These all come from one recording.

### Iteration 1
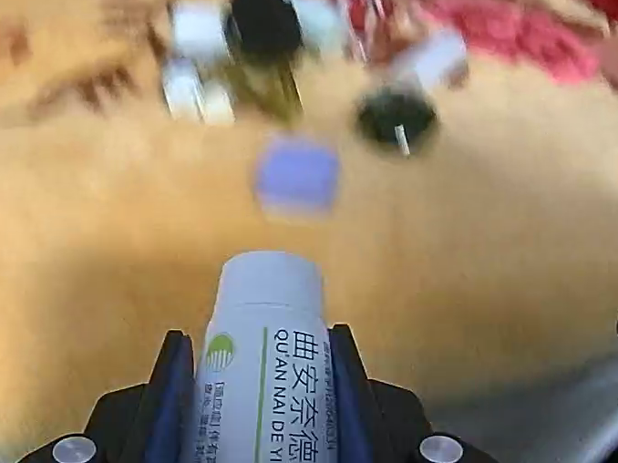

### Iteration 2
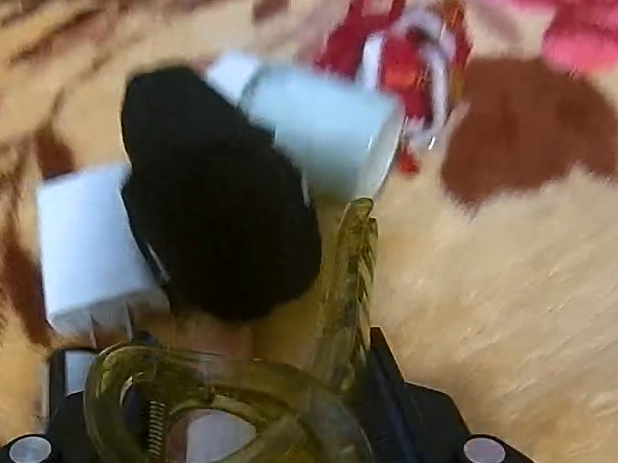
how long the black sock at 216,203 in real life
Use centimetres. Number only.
8.3

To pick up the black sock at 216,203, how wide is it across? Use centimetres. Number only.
5.1

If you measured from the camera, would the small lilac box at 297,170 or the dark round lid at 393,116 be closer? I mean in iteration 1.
small lilac box

